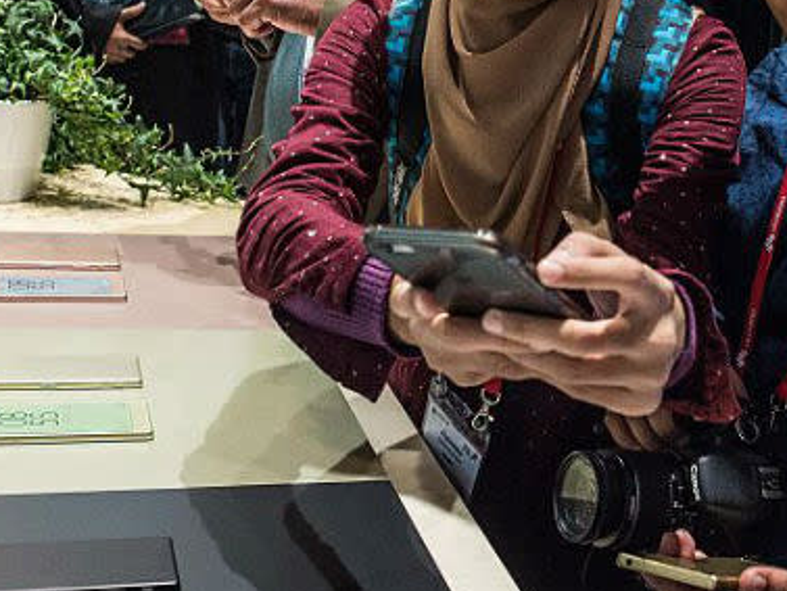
[request] Work out whether the silver smartphone on display at (59, 571) or point (454, 184) is the more distant one.
[reply] point (454, 184)
[request] What distance separates the silver smartphone on display at (59, 571) from the blue backpack at (602, 111) in cm?
[reply] about 58 centimeters
[request] How far is the dslr camera at (664, 495) from me, looking through this camera in cm?
[reply] about 159 centimeters
[request] distance from point (662, 97) to the dslr camera at (664, 495) in cm?
[reply] about 35 centimeters
[request] distance point (454, 184) and point (737, 234)
In cm, please.
[reply] about 24 centimeters
